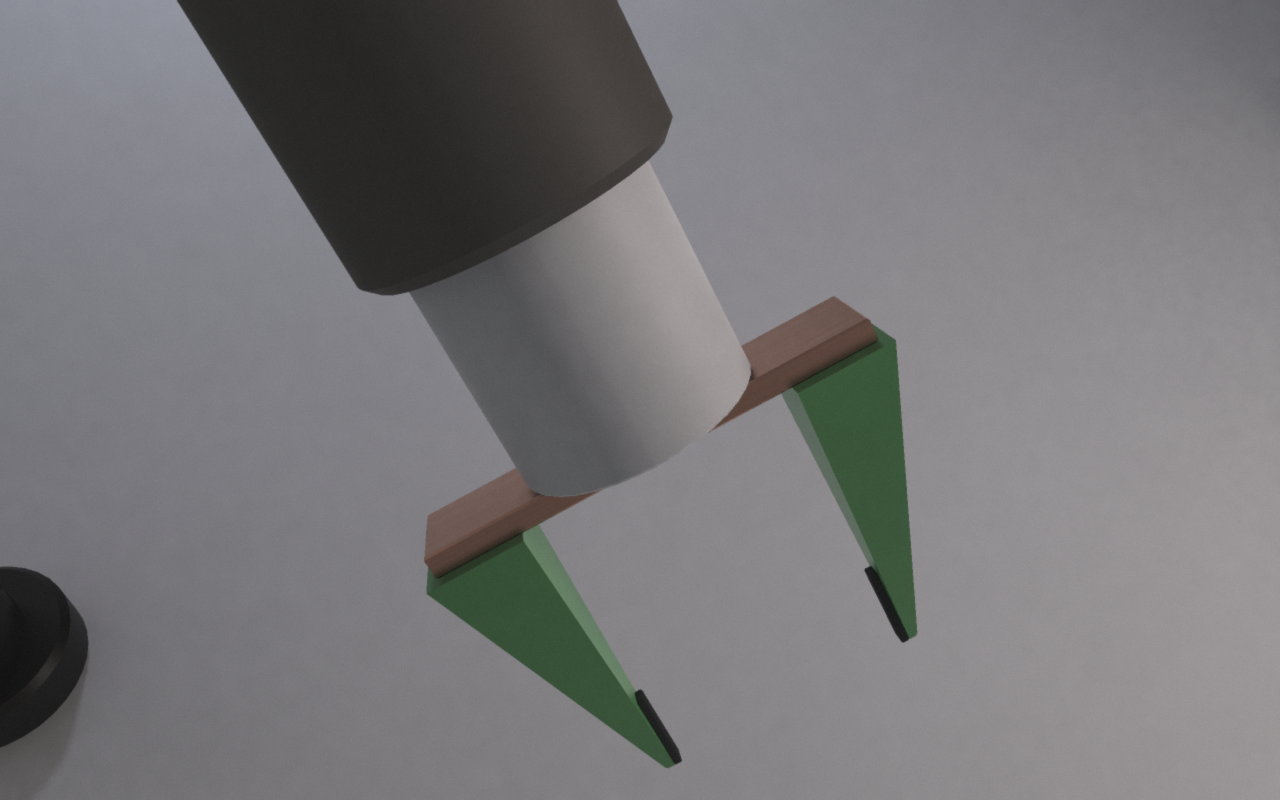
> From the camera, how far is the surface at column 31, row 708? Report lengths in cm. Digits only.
60
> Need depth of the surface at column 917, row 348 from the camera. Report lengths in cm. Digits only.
81
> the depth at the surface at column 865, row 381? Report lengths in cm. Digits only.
23
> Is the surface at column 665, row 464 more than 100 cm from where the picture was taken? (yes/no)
no
